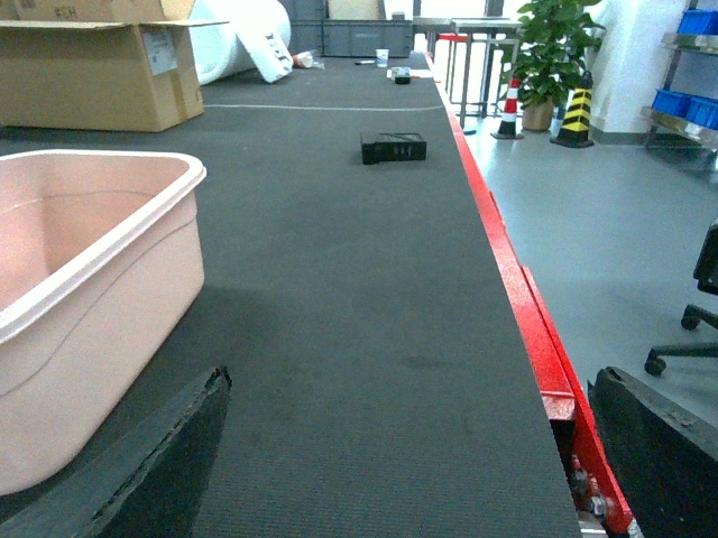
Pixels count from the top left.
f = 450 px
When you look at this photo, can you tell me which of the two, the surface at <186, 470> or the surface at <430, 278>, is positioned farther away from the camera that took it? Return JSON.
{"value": "surface at <430, 278>"}
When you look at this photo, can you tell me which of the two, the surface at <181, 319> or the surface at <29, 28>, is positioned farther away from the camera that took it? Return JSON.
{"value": "surface at <29, 28>"}
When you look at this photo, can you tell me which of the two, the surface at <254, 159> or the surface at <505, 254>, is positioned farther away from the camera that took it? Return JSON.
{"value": "surface at <254, 159>"}
